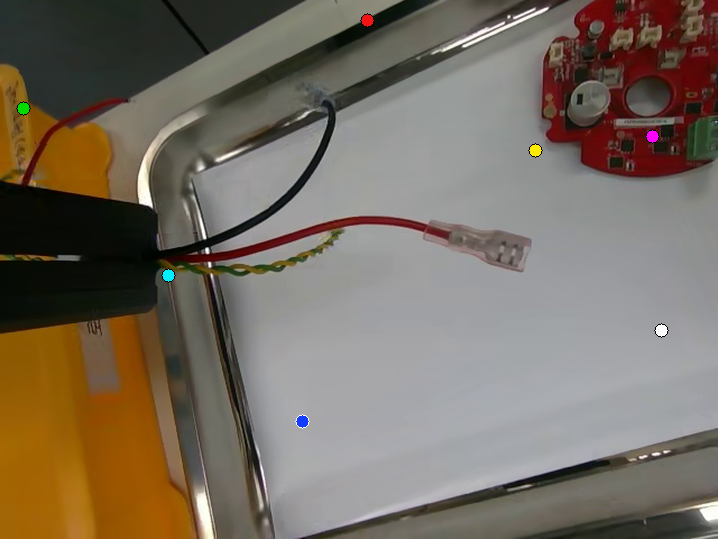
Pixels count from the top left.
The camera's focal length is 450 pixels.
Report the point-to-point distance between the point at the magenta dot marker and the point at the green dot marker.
32.3 centimetres
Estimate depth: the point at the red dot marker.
22.4 centimetres
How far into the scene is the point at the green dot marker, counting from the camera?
24.2 centimetres
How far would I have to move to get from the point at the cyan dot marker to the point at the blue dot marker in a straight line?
10.6 centimetres
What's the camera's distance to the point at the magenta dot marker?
19.8 centimetres
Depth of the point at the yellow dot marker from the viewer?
21.8 centimetres
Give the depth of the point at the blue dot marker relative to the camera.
23.0 centimetres
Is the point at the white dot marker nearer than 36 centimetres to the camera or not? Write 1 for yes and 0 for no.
1
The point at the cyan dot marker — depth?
23.8 centimetres
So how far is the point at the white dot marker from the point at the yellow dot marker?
10.0 centimetres
